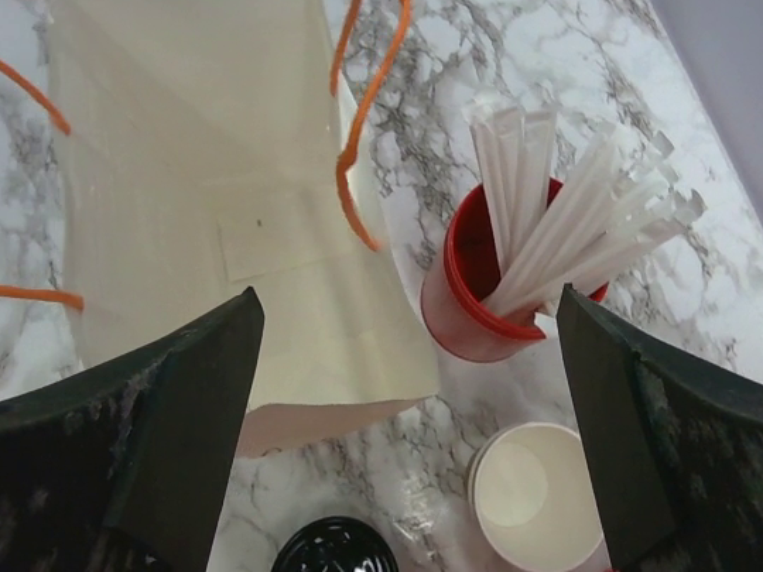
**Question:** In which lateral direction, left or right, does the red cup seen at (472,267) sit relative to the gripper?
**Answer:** Right

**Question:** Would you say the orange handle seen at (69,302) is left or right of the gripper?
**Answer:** Left

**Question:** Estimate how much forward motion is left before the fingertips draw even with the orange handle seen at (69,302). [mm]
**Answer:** 29 mm

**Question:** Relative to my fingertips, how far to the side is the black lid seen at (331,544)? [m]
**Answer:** Left: 0.063 m

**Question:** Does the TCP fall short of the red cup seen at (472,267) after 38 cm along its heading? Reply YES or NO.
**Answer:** NO

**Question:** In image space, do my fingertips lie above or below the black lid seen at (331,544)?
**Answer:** Above

